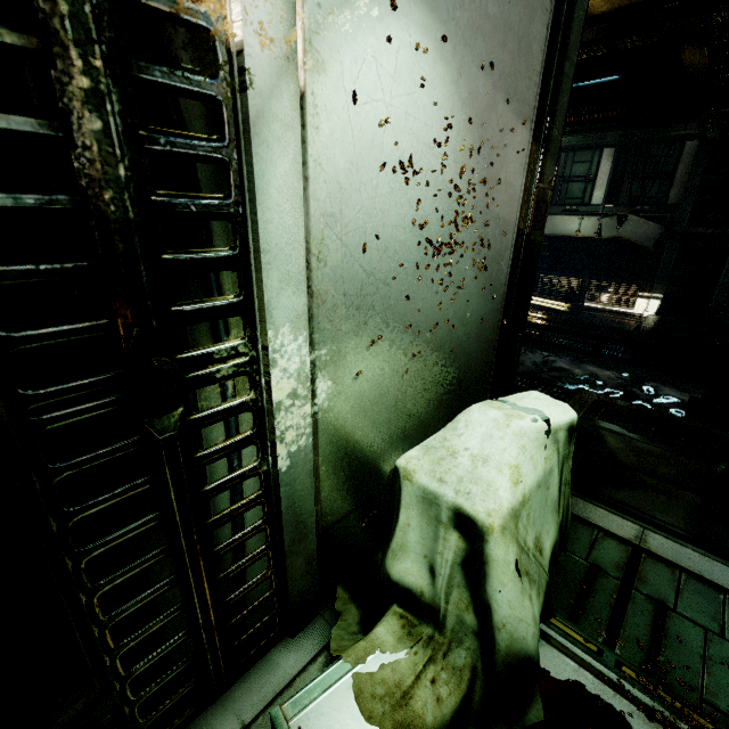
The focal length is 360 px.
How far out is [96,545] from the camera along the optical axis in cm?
92

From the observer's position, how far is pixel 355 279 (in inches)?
52.2

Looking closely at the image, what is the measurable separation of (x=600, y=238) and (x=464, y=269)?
11.7 meters

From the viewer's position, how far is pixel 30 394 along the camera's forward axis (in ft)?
2.44

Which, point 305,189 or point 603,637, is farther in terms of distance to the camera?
point 603,637

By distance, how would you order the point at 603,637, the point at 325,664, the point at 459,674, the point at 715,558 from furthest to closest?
the point at 715,558, the point at 603,637, the point at 325,664, the point at 459,674

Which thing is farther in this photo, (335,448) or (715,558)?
(715,558)

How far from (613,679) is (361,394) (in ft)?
5.09

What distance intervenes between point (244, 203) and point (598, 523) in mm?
2622

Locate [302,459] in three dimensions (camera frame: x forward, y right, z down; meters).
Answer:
(1.34, -0.23, 0.35)

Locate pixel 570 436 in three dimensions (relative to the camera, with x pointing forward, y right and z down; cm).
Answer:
(153, 86, 30)

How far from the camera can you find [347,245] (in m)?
1.25

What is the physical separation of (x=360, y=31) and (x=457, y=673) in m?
2.02

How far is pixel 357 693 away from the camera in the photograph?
116cm

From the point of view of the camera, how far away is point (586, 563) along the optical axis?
201cm

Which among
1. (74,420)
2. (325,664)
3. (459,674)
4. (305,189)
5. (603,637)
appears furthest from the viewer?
(603,637)

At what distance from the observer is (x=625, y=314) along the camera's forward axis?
10.5m

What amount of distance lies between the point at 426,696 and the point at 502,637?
30 centimetres

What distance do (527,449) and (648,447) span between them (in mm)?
3890

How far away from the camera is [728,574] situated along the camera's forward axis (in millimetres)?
1960

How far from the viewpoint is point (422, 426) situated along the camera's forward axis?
6.58 ft

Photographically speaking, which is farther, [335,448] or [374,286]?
[335,448]

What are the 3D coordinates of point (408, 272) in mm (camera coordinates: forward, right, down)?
(1540, 185, -387)
